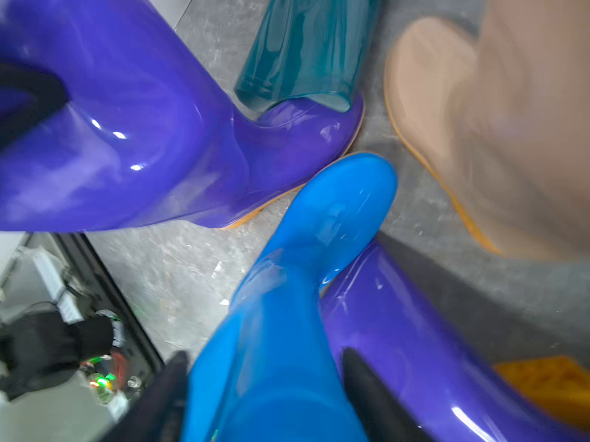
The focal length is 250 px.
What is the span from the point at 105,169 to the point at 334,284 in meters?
0.229

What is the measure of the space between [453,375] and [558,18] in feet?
0.666

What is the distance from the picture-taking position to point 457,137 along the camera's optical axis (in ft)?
0.740

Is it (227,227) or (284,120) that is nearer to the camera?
(284,120)

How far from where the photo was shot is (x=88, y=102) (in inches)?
4.43

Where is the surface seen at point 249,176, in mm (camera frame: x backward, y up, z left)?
(-235, 41, 46)

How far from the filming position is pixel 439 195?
285 millimetres

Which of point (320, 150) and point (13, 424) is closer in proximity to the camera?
point (320, 150)

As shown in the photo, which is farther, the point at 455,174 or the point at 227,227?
the point at 227,227

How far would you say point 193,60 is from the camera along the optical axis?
0.457ft

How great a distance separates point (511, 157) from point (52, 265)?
2.218 ft

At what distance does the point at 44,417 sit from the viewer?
0.414 meters

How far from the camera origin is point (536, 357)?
254mm

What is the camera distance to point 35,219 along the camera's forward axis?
0.395 feet

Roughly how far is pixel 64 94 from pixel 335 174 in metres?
0.197

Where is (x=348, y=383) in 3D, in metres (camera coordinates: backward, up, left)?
(-0.076, -0.045, -0.015)

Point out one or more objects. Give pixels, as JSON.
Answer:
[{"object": "blue boot", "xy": [285, 382]}]

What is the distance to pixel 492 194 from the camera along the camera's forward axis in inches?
8.02
